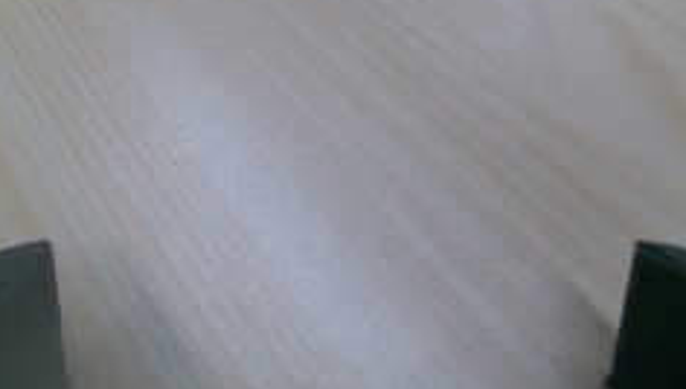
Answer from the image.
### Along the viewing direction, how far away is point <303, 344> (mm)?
102 millimeters

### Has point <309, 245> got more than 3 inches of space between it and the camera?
yes

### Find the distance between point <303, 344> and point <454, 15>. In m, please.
0.081 meters

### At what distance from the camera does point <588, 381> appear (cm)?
10.2 centimeters

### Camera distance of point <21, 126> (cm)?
11.9 centimeters

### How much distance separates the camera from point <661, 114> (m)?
0.131 meters

